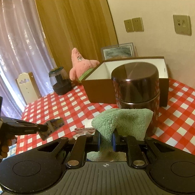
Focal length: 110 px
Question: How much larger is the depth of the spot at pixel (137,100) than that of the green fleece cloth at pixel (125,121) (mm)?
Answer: around 93 millimetres

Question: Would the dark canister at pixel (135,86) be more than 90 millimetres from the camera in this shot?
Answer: yes

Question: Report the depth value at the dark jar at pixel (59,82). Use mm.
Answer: around 659 millimetres

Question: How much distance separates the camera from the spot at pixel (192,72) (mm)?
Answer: around 358 millimetres

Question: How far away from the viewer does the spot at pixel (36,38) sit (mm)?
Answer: around 1195 millimetres

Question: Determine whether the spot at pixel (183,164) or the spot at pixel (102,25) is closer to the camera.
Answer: the spot at pixel (183,164)

